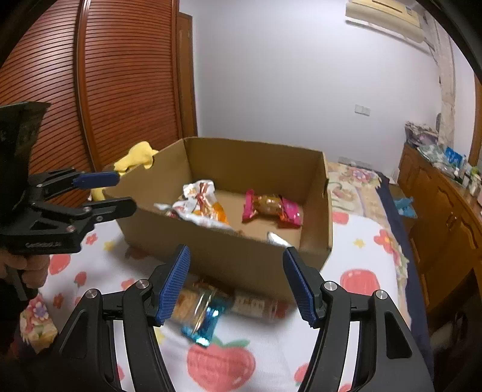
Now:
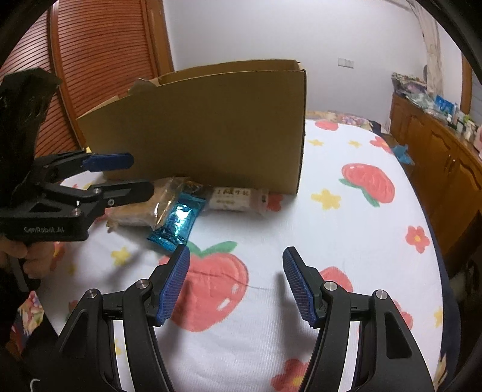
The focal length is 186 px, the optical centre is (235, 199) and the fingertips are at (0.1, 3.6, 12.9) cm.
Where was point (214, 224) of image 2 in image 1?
[233, 323]
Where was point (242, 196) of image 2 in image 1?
[257, 308]
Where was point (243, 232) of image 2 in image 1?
[255, 332]
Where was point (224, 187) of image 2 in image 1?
[244, 296]
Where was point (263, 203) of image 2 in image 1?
[272, 312]
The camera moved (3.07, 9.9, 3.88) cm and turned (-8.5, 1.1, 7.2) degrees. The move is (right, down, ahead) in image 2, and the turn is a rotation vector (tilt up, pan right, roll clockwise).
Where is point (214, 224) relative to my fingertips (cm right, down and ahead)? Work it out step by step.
Same point in image 1: (233, 323)
Lens distortion: too large to triangulate
Depth ≈ 17.3 cm
Right of the camera = (x - centre x) × depth / focal length = (214 - 235) × 17.3 / 186 = -2.0 cm
Down from the camera = (y - centre y) × depth / focal length = (224 - 199) × 17.3 / 186 = 2.3 cm
From the fingertips = (right, down, depth) - fingertips = (-2.0, 2.3, 17.3) - (0.1, 3.6, 12.9) = (-2.1, -1.3, 4.4) cm
Would closing now pinch that exact spot? no
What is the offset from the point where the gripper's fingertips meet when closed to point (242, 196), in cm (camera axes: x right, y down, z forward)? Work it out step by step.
Same point in image 1: (257, 308)
Lens distortion: too large to triangulate
Depth ≈ 17.4 cm
Right of the camera = (x - centre x) × depth / focal length = (242 - 235) × 17.4 / 186 = 0.7 cm
Down from the camera = (y - centre y) × depth / focal length = (196 - 199) × 17.4 / 186 = -0.3 cm
From the fingertips = (right, down, depth) - fingertips = (0.7, -0.3, 17.4) - (0.1, 3.6, 12.9) = (0.6, -3.9, 4.5) cm
Would closing now pinch that exact spot? no
